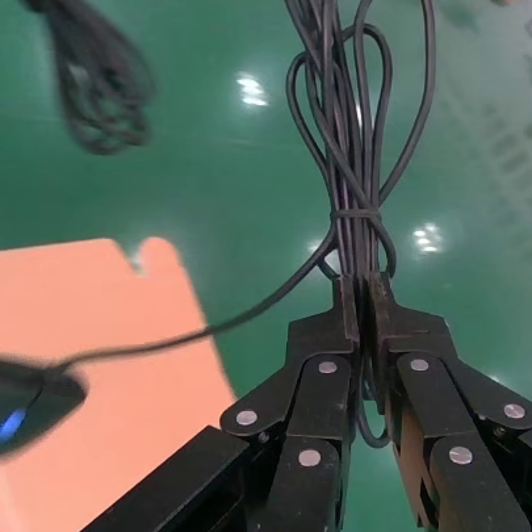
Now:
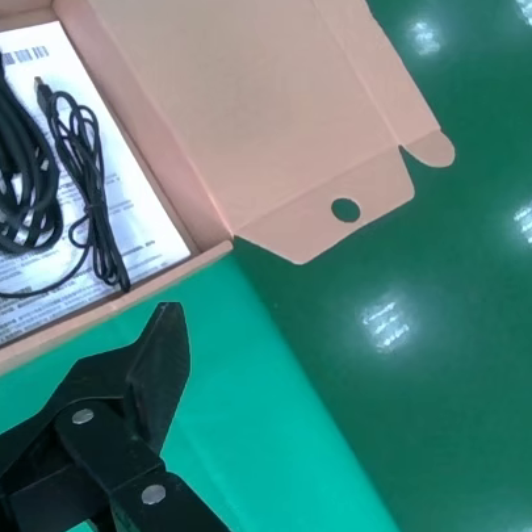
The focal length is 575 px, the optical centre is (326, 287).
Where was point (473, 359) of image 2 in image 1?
out of view
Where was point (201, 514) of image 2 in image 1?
on the gripper
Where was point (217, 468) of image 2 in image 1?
out of view
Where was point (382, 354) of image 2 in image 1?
out of view
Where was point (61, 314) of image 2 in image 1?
out of view
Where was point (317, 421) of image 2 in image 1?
out of view
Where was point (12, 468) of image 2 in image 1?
on the gripper
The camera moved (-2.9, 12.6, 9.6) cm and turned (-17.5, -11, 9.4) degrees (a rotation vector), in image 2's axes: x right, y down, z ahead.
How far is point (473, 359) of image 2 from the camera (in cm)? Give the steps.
Match in image 1: out of view, so can't triangulate
Estimated depth ~ 55.6 cm
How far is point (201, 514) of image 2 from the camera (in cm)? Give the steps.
Match in image 1: it moves with the camera, so can't triangulate
Estimated depth ~ 8.0 cm
